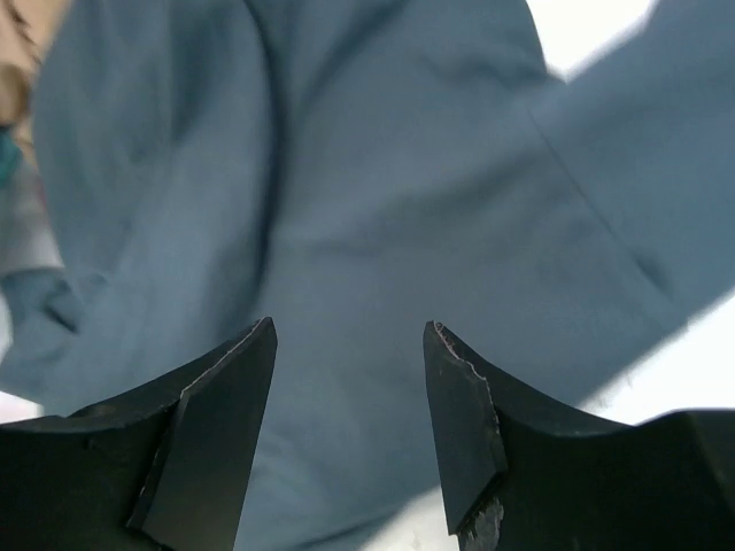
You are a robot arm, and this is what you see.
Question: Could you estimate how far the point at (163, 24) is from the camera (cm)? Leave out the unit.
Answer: 27.0

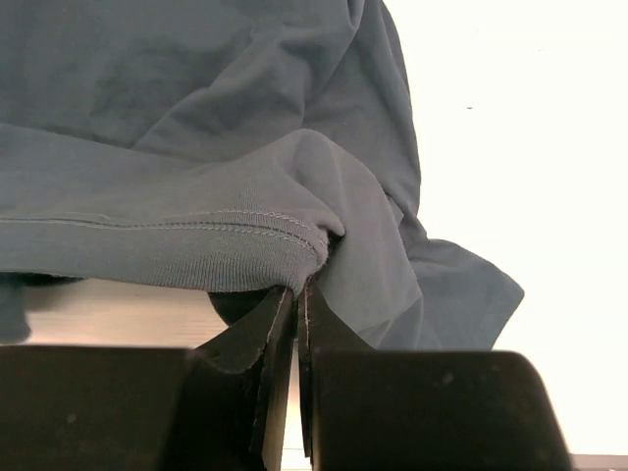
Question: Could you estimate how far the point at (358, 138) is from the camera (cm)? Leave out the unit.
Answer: 31.0

